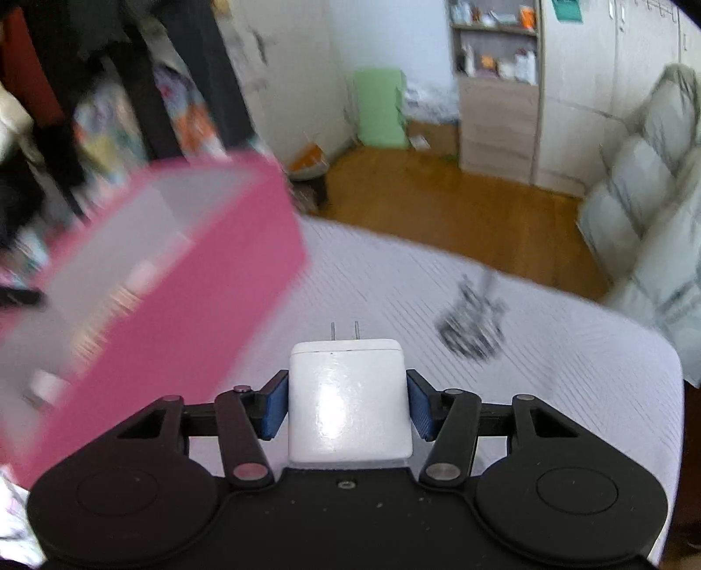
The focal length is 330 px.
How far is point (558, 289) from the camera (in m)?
1.11
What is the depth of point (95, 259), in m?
0.27
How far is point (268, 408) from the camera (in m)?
0.10
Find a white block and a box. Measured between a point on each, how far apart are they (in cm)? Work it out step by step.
White block: pixel (349, 397), depth ≈ 11.9 cm
Box: pixel (432, 139), depth ≈ 185.9 cm
Gap across the image ≈ 121.2 cm
Depth gap = 185.9 − 11.9 = 174.0 cm
Total distance = √(gap across the image² + depth gap²) = √(121.2² + 174.0²) = 212.1 cm
